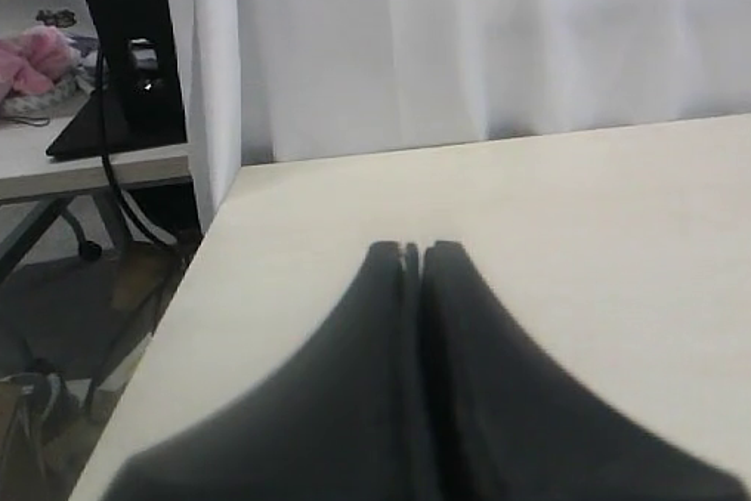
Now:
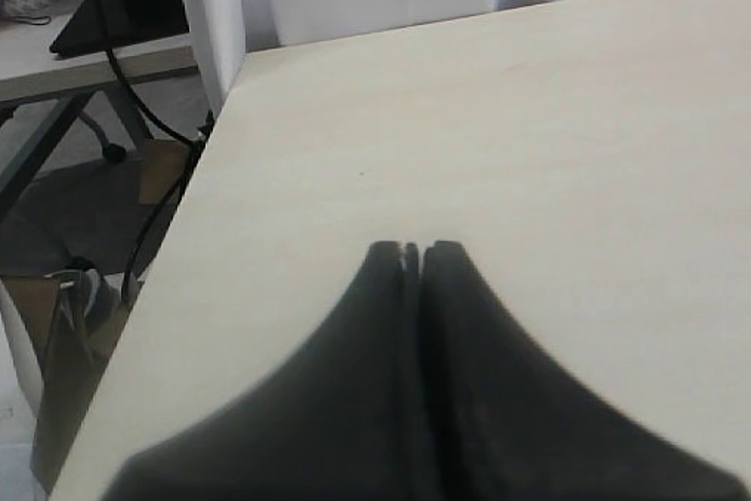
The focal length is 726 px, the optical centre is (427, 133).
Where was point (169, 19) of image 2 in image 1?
[168, 129]
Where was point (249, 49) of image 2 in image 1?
[243, 163]
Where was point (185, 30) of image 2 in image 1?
[183, 140]
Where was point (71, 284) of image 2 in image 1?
[31, 389]
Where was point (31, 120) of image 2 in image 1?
[14, 216]
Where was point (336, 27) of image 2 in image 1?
[331, 146]
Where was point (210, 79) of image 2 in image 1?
[203, 189]
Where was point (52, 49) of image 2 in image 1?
[48, 152]
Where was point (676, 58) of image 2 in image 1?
[659, 199]
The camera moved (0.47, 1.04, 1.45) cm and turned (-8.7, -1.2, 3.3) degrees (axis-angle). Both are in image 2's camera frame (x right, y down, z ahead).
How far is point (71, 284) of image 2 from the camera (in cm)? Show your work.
In image 1: (31, 389)
Lens distortion: small
Without the rotation = (31, 389) rotated by (8.7, 1.2, -3.3) degrees = (78, 289)
Disparity in x = 78 - 71 = 7 px, too small to triangulate
Estimated depth ≈ 109.2 cm
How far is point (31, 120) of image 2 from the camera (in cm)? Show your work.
In image 1: (14, 216)
Lens distortion: small
Without the rotation = (14, 216) rotated by (8.7, 1.2, -3.3) degrees = (39, 128)
Disparity in x = 39 - 31 = 8 px, too small to triangulate
Estimated depth ≈ 120.6 cm
